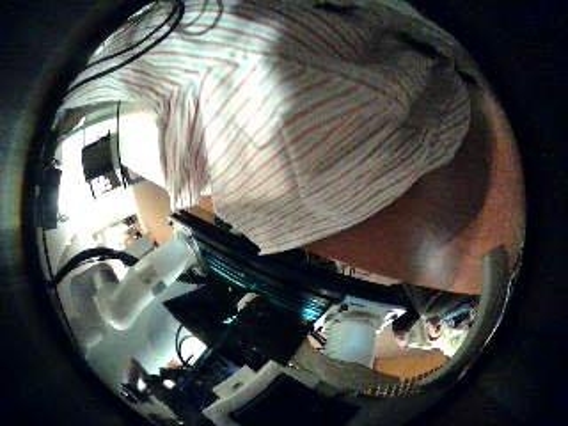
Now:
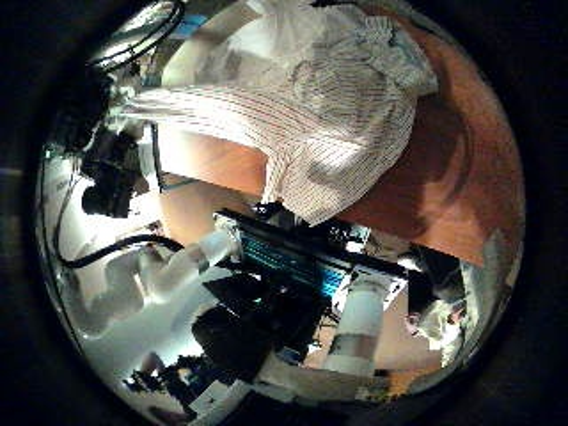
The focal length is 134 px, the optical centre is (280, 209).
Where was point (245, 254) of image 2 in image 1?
[209, 267]
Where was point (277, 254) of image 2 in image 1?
[245, 274]
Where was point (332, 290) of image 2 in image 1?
[315, 315]
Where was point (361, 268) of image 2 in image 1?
[352, 300]
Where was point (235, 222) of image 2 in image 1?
[191, 232]
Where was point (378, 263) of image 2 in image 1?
[378, 290]
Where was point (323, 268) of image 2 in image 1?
[304, 296]
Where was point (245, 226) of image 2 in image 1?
[204, 238]
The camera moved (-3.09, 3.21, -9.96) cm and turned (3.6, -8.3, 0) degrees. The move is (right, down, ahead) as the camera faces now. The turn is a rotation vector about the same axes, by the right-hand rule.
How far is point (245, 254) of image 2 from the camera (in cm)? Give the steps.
In image 1: (209, 267)
Lens distortion: too large to triangulate
Depth ~ 46.5 cm
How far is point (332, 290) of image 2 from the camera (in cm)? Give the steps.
In image 1: (315, 315)
Lens distortion: too large to triangulate
Depth ~ 31.3 cm
